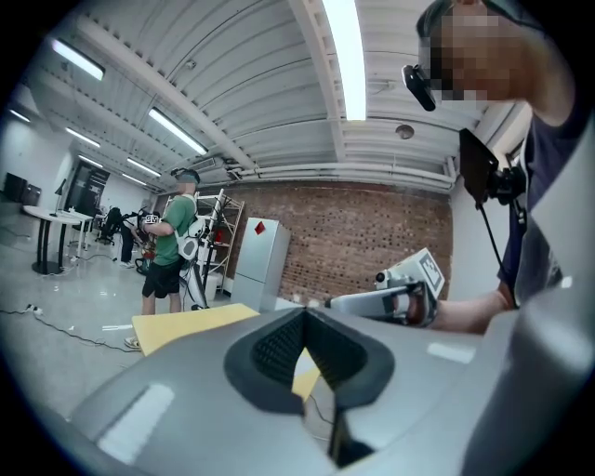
1. Which is further off, the spot at (356, 172) or the spot at (313, 218)?
Options: the spot at (356, 172) | the spot at (313, 218)
the spot at (313, 218)
2. Which is further off, the spot at (246, 256) or the spot at (343, 221)?
Options: the spot at (246, 256) | the spot at (343, 221)
the spot at (343, 221)
3. How far is it from the spot at (330, 165) over to the spot at (343, 221)?
Options: 0.87 m | 0.26 m | 0.48 m
0.87 m
